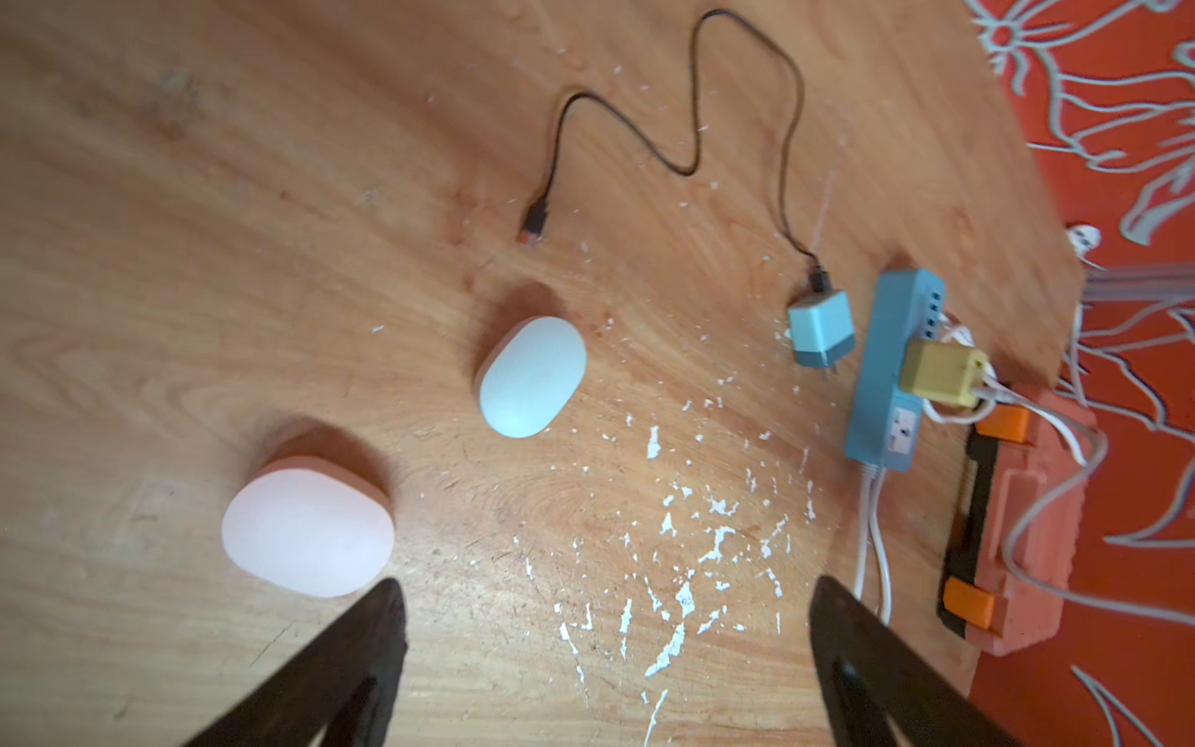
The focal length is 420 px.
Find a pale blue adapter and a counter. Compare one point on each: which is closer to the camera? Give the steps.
Pale blue adapter: pixel (822, 330), depth ~ 29.8 cm
Counter: pixel (195, 162), depth ~ 15.6 cm
Depths: 15.6 < 29.8
Answer: counter
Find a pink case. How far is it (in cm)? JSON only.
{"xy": [307, 524], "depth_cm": 16.3}
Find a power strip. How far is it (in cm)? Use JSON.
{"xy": [890, 369], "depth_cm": 34.7}
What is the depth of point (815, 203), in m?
0.322
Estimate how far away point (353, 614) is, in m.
0.080
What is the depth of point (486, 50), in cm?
20.1
